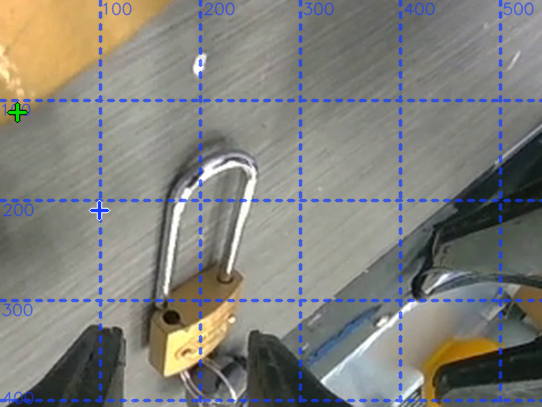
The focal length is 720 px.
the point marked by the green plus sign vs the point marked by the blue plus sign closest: The point marked by the green plus sign
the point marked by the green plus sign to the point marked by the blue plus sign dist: 6.2cm
